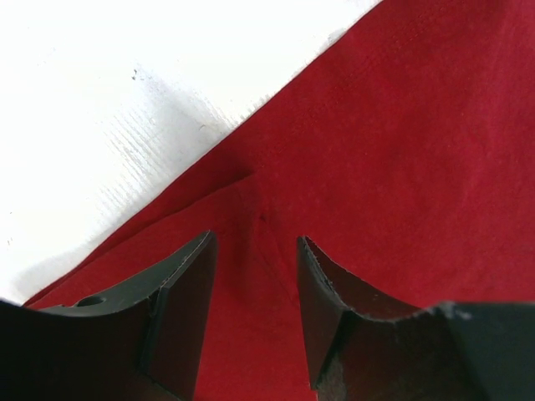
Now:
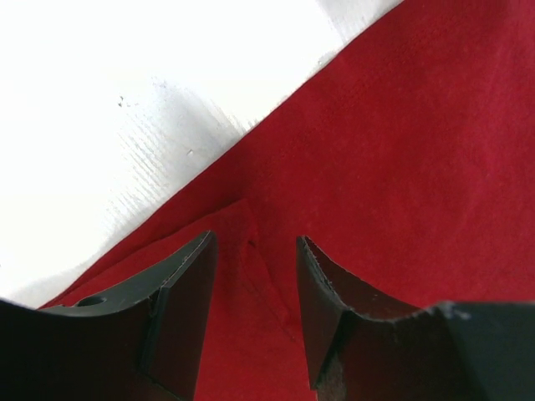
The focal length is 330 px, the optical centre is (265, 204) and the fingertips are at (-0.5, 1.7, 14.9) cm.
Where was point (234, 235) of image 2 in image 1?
[246, 208]
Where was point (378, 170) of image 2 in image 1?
[385, 146]
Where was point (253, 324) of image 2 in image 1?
[263, 299]
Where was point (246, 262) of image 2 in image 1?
[257, 236]
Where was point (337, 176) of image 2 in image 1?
[345, 153]
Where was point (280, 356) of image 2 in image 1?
[289, 330]
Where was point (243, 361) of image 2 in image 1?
[252, 336]
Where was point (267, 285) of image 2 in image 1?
[277, 260]
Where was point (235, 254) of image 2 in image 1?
[246, 228]
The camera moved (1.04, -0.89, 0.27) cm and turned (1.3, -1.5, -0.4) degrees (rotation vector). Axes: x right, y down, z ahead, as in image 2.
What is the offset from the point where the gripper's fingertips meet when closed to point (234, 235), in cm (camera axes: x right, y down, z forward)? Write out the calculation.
Match in image 1: (246, 208)
Lens distortion: small
Without the rotation = (246, 208) rotated by (-1.3, 1.5, 0.4) degrees = (255, 215)
Shift in x = 255 - 234 = 21 px
Pixels from centre = 255 - 265 = -10 px
Depth = (focal length × move right - pixels from centre × move ahead) / shift = (330 × 1.04 - (-10) × 0.27) / 21 = (343.2 - (-2.7)) / 21 = 345.9 / 21 = 16.5 cm
Right of the camera = (x - centre x) × depth / focal length = (234 - 265) × 16.5 / 330 = -1.6 cm
Down from the camera = (y - centre y) × depth / focal length = (235 - 204) × 16.5 / 330 = 1.6 cm
From the fingertips = (right, down, depth) - fingertips = (-1.6, 1.6, 16.5) - (-0.5, 1.7, 14.9) = (-1.1, -0.1, 1.6) cm
Between the fingers? maybe
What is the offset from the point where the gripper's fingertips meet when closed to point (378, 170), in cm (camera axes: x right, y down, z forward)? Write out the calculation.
Match in image 1: (385, 146)
Lens distortion: small
Without the rotation = (385, 146) rotated by (-1.3, 1.5, 0.4) degrees = (395, 154)
Shift in x = 395 - 378 = 17 px
Pixels from centre = 395 - 265 = 130 px
Depth = (focal length × move right - pixels from centre × move ahead) / shift = (330 × 1.04 - 130 × 0.27) / 17 = (343.2 - 35.1) / 17 = 308.1 / 17 = 18.1 cm
Right of the camera = (x - centre x) × depth / focal length = (378 - 265) × 18.1 / 330 = 6.2 cm
Down from the camera = (y - centre y) × depth / focal length = (170 - 204) × 18.1 / 330 = -1.9 cm
From the fingertips = (right, down, depth) - fingertips = (6.2, -1.9, 18.1) - (-0.5, 1.7, 14.9) = (6.7, -3.6, 3.2) cm
Between the fingers? no
